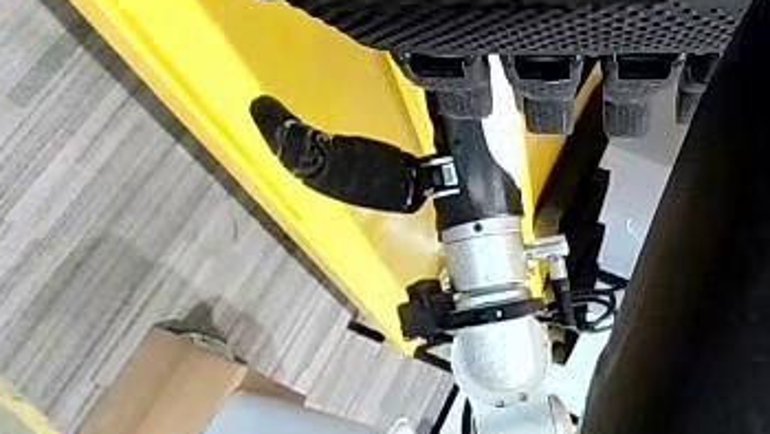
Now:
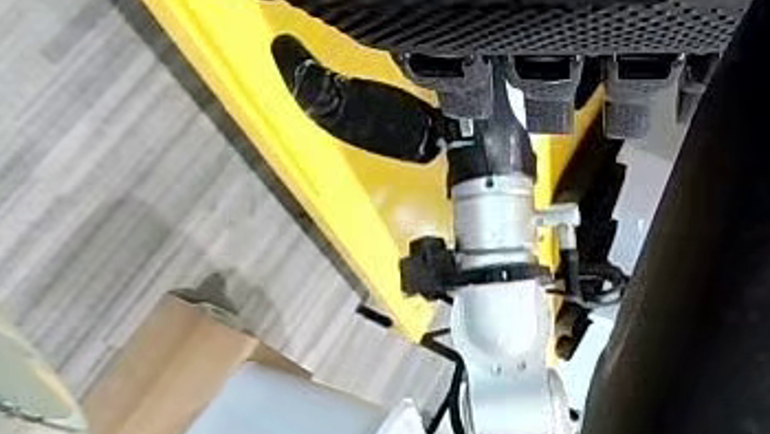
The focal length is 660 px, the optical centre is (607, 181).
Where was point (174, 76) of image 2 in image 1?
[146, 109]
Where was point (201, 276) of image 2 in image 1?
[186, 307]
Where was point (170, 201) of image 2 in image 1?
[150, 235]
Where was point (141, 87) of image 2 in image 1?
[113, 123]
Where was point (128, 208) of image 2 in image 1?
[107, 245]
